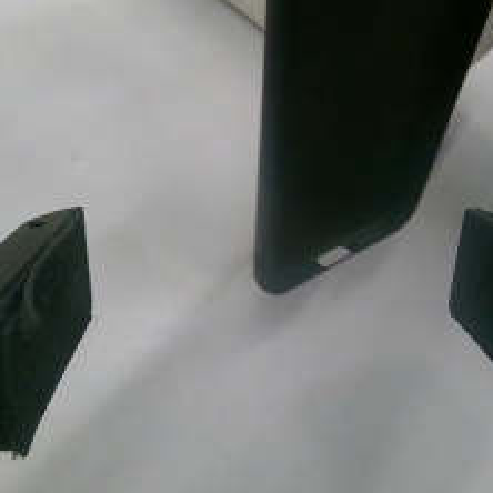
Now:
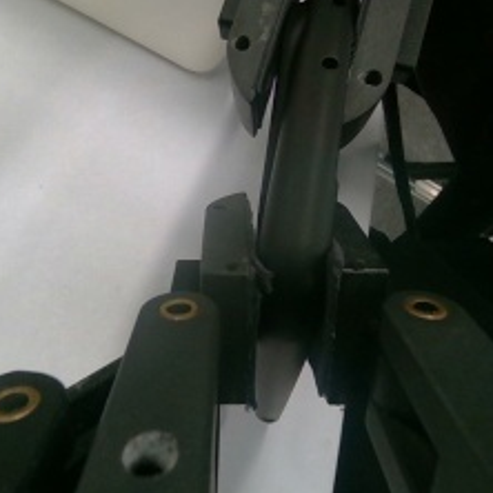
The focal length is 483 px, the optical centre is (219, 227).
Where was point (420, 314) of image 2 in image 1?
on the gripper
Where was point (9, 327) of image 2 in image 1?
[160, 324]
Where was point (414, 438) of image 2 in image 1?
on the gripper
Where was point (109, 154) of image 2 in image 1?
hidden
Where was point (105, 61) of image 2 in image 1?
hidden
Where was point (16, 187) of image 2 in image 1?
[196, 190]
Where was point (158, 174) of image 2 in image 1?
hidden
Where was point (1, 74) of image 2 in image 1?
[203, 85]
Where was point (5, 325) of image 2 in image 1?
[156, 321]
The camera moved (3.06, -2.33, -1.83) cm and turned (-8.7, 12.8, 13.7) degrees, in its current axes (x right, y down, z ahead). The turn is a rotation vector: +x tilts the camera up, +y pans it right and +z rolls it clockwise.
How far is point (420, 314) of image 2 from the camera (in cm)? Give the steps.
Same point in image 1: it moves with the camera, so can't triangulate
Depth by eye ≈ 7.3 cm
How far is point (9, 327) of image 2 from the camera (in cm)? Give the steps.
Same point in image 1: (160, 324)
Lens distortion: small
With the camera's turn undone = (160, 324) rotated by (8.7, -12.8, -13.7) degrees = (66, 277)
Disparity in x = 66 − 9 = 57 px
Pixels from centre = 66 − 219 = -153 px
Depth = (focal length × move right − pixels from centre × move ahead) / disparity = (483 × 3.06 − (-153) × (-1.83)) / 57 = (1477.98 − 279.99) / 57 = 1197.99 / 57 = 21.0 cm
